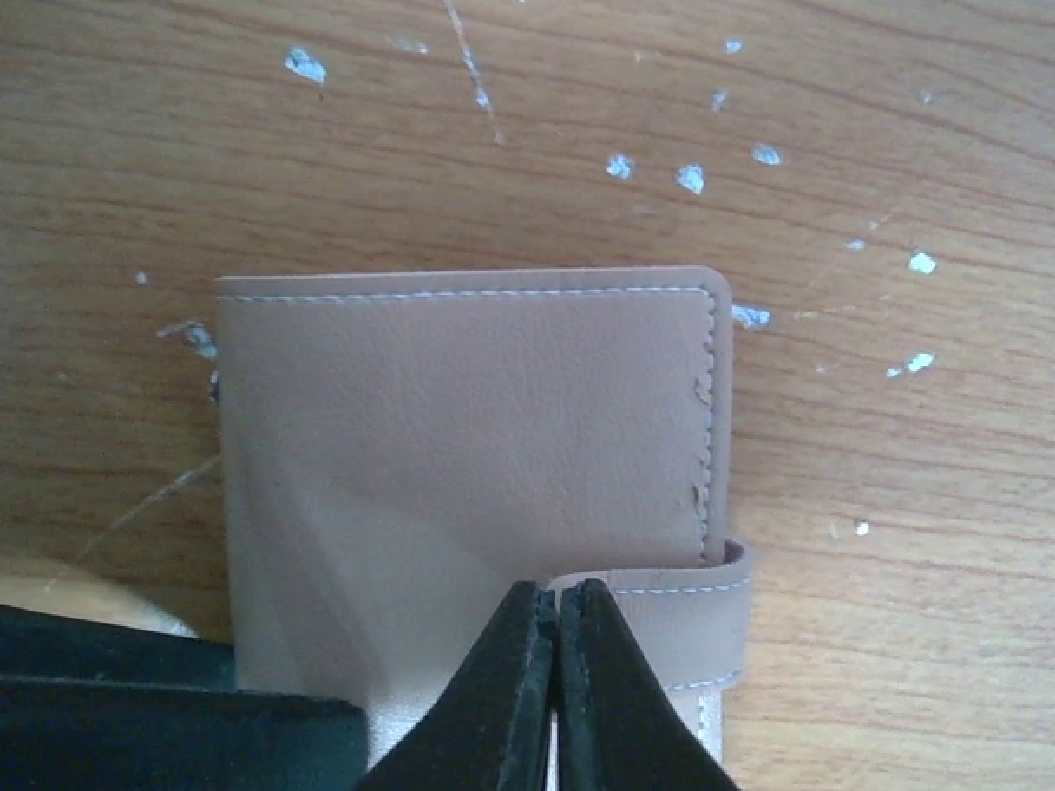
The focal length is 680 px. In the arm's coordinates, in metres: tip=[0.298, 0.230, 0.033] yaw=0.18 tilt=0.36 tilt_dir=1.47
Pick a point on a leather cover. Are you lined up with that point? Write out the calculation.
Leather cover: at (445, 437)
Going straight down, the gripper lands at: (550, 541)
Error right in the image ≈ -0.016 m
Error up in the image ≈ 0.022 m
Image right, in the arm's axes = (cos(yaw), sin(yaw)) = (cos(0.18), sin(0.18)) = (0.984, 0.179)
Image up, in the arm's axes = (-sin(yaw), cos(yaw)) = (-0.179, 0.984)
Move = error right × image right + error up × image up = -0.016 × (0.984, 0.179) + 0.022 × (-0.179, 0.984) = (-0.020, 0.019) m
New position = tip + move = (0.298, 0.230) + (-0.020, 0.019) = (0.278, 0.249) m
Length of the move = √((-0.020)² + 0.019²) = 0.028 m
Lined up (within 0.02 m)? 0.028 ≥ 0.02, so no
